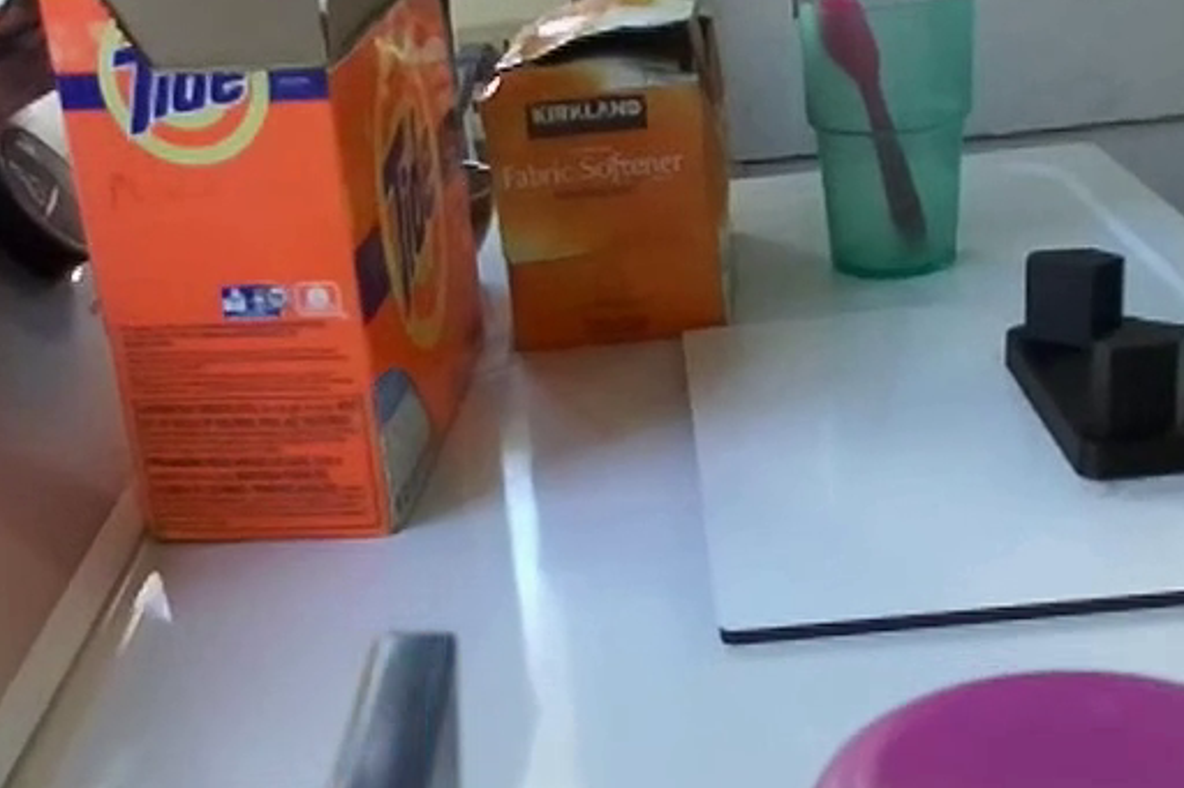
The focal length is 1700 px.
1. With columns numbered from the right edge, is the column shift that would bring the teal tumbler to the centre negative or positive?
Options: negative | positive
positive
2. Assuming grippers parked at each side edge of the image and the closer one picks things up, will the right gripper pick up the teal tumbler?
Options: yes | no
yes
